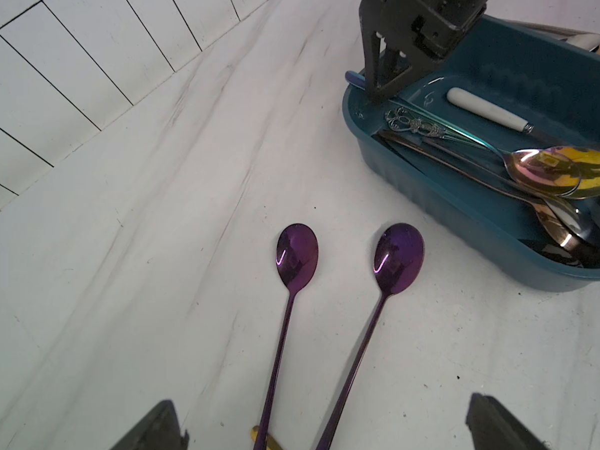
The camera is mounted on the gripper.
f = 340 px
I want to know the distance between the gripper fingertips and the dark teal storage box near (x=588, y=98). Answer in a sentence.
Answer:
Right now, the dark teal storage box near (x=588, y=98) is 12 inches from the gripper tips.
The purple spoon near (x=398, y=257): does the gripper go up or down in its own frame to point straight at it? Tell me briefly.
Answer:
Shift down.
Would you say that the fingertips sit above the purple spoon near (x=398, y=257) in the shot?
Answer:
No.
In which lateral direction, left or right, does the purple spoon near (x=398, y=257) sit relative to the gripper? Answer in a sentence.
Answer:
With respect to the fingers, the purple spoon near (x=398, y=257) is located on the right.
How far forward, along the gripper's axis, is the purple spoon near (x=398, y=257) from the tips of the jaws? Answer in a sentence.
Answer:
Counting only the direction the gripper points, the purple spoon near (x=398, y=257) is ahead of the jaw tips by 6 inches.
